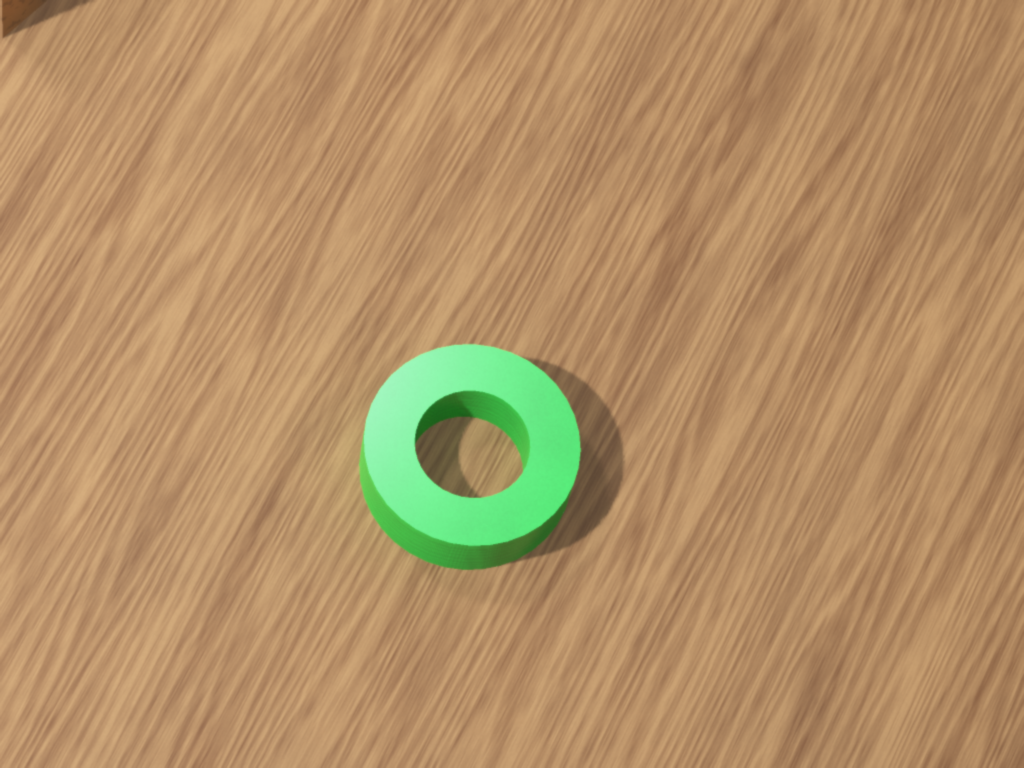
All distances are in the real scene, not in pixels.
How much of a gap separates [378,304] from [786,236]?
121 millimetres

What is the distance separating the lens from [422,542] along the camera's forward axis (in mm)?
1131

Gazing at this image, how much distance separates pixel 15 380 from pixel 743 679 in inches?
8.59

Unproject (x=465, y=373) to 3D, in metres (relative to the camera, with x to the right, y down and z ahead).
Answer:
(-0.013, -0.003, 1.144)

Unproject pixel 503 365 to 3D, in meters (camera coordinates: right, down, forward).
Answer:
(-0.002, -0.005, 1.146)

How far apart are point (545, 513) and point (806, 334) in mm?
103

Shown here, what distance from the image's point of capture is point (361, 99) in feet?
3.922

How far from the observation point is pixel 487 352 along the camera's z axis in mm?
1147

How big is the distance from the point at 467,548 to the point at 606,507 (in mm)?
48

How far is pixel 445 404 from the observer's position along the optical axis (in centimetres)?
114.7

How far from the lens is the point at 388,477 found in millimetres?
1130

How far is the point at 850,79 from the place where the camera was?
3.985 ft

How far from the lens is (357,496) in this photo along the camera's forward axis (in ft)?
3.763

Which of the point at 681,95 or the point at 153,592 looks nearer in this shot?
the point at 153,592

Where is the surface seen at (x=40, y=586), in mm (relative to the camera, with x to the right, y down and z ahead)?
(-128, 55, 1127)

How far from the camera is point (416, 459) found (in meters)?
1.133

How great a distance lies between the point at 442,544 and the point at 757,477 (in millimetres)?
96

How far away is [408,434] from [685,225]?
0.113m

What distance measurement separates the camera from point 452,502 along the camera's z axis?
1129mm
